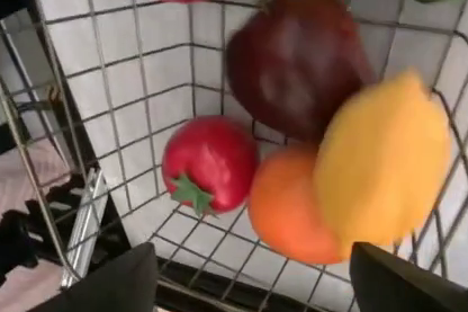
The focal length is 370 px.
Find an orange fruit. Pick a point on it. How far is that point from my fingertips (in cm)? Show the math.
Where the fingertips would meet: at (257, 261), depth ≈ 10.9 cm
Orange fruit: at (289, 228), depth ≈ 20.7 cm
Ahead = object depth - fingertip depth = 20.7 - 10.9 = 9.8 cm
Right of the fingertips ≈ 2.8 cm
Down from the fingertips ≈ -0.2 cm
Straight-line distance = sqrt(ahead^2 + right^2 + down^2) = sqrt(9.8^2 + 2.8^2 + (-0.2)^2) = 10.2 cm
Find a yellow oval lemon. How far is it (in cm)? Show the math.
Pixel: (385, 151)
Opposite edges: (343, 106), (421, 223)
Apparent span = sqrt((421 - 343)^2 + (223 - 106)^2) = 141 px
Actual span ≈ 6.1 cm
Depth = focal length * actual span / apparent span = 370 * 6.1 / 141 = 16.0 cm
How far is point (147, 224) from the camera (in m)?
0.414
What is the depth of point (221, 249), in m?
0.370
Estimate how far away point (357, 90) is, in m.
0.171
